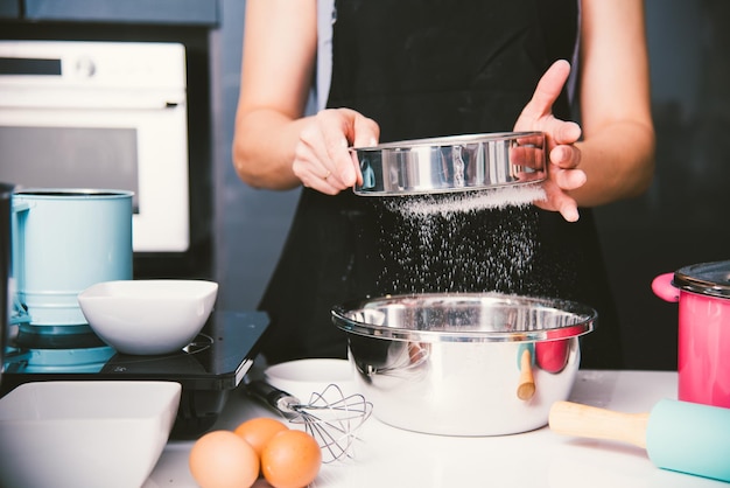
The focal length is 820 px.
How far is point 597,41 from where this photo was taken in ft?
4.66

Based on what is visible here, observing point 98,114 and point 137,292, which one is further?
point 98,114

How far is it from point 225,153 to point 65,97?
1.42 ft

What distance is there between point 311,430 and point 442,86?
826mm

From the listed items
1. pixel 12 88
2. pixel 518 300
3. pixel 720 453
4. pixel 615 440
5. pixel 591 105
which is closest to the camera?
pixel 720 453

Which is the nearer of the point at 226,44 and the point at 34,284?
the point at 34,284

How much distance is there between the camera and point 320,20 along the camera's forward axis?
4.83 feet

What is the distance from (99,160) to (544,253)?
49.7 inches

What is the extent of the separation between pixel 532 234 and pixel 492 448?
711mm

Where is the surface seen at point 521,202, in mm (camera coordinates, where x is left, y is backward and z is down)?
(-197, -1025, -52)

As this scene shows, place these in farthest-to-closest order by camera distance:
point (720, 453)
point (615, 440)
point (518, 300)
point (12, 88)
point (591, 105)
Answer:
point (12, 88) > point (591, 105) > point (518, 300) > point (615, 440) > point (720, 453)

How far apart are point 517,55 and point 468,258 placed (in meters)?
0.38

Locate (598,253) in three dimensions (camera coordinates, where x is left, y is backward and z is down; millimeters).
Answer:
(-425, -1481, 18)

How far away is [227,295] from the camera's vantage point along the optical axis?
232cm

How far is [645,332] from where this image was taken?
7.54 ft

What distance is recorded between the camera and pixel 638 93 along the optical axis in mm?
1376

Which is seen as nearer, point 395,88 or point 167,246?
point 395,88

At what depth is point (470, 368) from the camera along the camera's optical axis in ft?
2.56

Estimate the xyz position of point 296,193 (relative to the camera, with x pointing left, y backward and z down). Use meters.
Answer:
(0.19, -2.30, -0.14)

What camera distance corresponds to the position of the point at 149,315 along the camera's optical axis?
2.70ft

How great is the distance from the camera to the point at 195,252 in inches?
88.7

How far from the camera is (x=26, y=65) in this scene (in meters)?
2.12

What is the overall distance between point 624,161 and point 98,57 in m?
1.43
